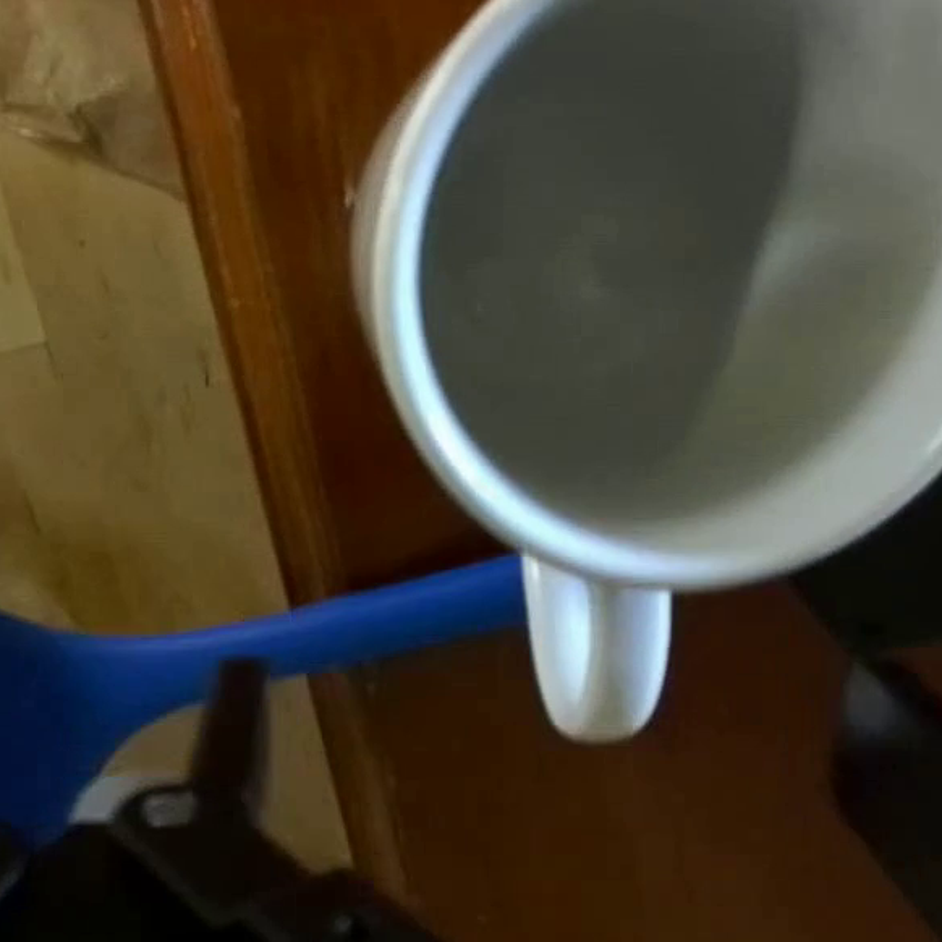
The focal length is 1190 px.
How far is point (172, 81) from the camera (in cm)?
23.7
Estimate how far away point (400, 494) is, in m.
0.26
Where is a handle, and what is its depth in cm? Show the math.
Location: (599, 625)
Endpoints: (533, 650), (667, 650)
Size in pixels = 667 − 533 = 134 px
True size ≈ 2.1 cm
Distance from the camera = focal length × true size ÷ size in pixels = 1190 × 2.1 ÷ 134 = 18.6 cm
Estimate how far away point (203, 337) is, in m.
0.40
